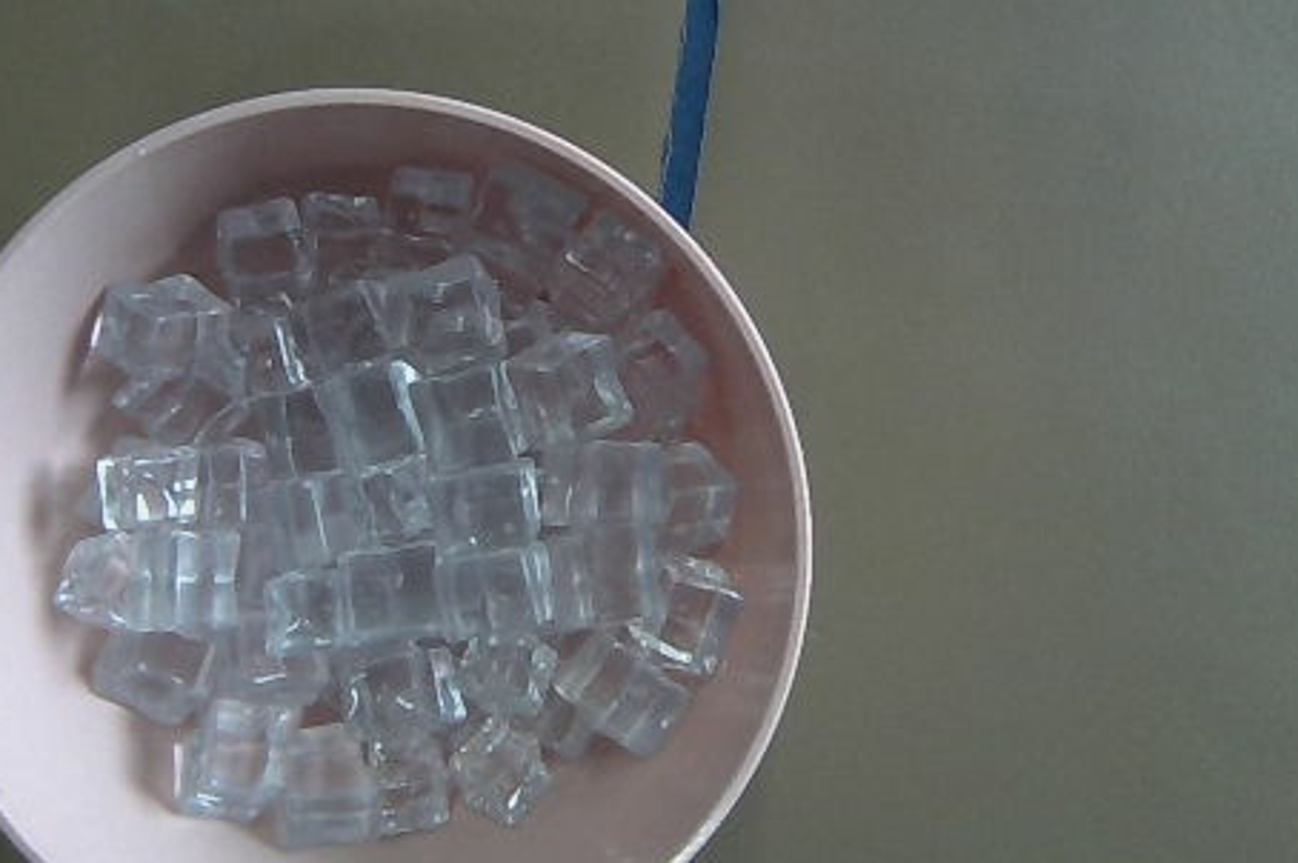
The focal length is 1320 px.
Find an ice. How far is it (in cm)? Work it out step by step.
Position in the image: (147, 672)
Edge pixels: (94, 660), (208, 688)
Apparent size = sqrt((208 - 94)**2 + (688 - 660)**2) = 117 px
Physical size ~ 3.0 cm
Depth = focal length * physical size / apparent size = 1320 * 3.0 / 117 = 33.8 cm
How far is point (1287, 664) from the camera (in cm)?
38.8
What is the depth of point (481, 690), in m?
0.34
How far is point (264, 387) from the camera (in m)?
0.33
